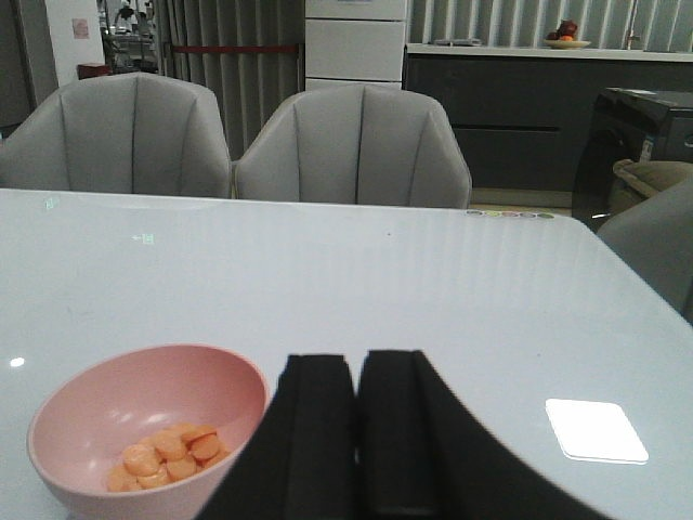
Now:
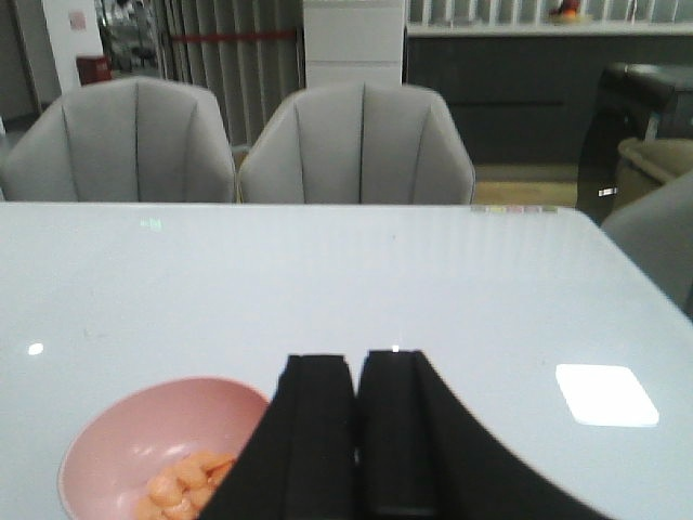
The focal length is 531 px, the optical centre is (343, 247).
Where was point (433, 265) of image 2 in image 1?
[428, 261]
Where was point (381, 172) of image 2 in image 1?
[378, 176]
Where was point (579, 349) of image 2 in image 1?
[575, 342]
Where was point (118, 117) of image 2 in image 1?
[116, 111]
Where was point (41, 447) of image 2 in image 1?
[16, 415]
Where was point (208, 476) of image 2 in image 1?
[188, 448]
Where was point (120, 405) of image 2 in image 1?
[101, 368]
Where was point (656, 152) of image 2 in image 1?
[650, 173]
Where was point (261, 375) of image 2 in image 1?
[249, 355]
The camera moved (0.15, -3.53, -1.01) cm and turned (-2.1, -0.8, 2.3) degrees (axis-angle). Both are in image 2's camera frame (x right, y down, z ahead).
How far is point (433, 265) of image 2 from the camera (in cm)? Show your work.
Same point in image 1: (428, 261)
Lens distortion: small
With the camera's turn undone = (428, 261) rotated by (2.1, 0.8, -2.3) degrees = (436, 238)
Disparity in y = 238 - 265 = -27 px
Pixels from centre = 238 - 247 = -9 px
Depth = (focal length * move down - pixels from centre * move ahead) / disparity = (531 * (-3.53) - (-9) * (-1.01)) / (-27) = (-1874.43 - 9.09) / (-27) = -1883.52 / (-27) = 69.8 cm
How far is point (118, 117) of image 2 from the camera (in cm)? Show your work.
Same point in image 1: (116, 111)
Lens distortion: small
With the camera's turn undone = (116, 111) rotated by (2.1, 0.8, -2.3) degrees = (117, 100)
Disparity in y = 100 - 117 = -17 px
Pixels from centre = 100 - 247 = -147 px
Depth = (focal length * move down - pixels from centre * move ahead) / disparity = (531 * (-3.53) - (-147) * (-1.01)) / (-17) = (-1874.43 - 148.47) / (-17) = -2022.9 / (-17) = 119.0 cm
